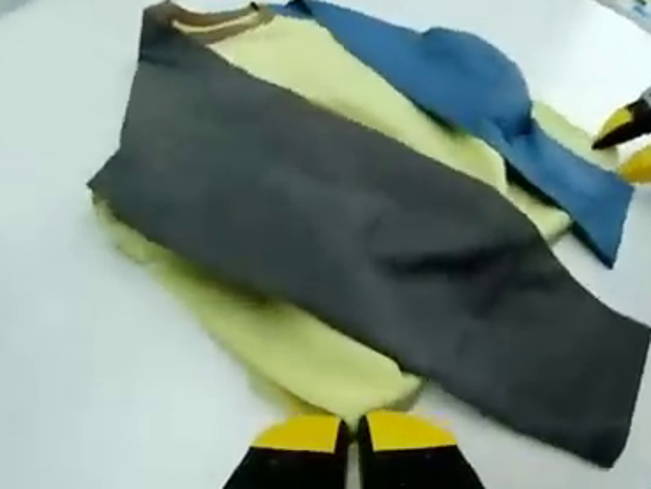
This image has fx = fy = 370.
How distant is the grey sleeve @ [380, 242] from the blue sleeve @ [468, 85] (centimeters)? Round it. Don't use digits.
eighteen centimetres
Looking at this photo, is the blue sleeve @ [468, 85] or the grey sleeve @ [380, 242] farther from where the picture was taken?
the blue sleeve
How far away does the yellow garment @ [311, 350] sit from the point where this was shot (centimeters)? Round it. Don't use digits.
thirteen centimetres
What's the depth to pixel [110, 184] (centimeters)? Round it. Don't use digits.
sixteen centimetres
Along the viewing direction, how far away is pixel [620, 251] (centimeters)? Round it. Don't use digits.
nineteen centimetres
